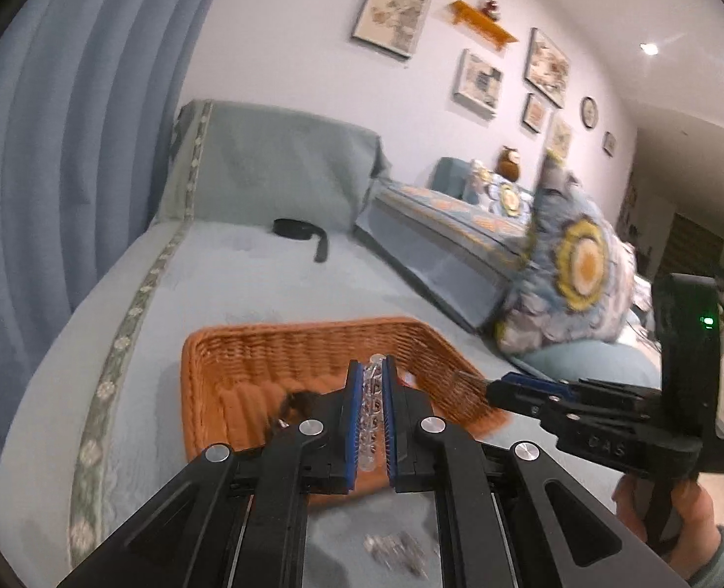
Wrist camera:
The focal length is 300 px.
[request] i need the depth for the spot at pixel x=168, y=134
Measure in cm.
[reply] 84 cm
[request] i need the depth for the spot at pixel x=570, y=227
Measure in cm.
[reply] 43 cm
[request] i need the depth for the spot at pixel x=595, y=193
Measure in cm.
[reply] 200 cm
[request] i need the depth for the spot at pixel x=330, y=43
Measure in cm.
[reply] 95 cm
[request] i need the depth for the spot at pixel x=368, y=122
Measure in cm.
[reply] 119 cm
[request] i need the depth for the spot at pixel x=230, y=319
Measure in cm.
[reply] 41 cm
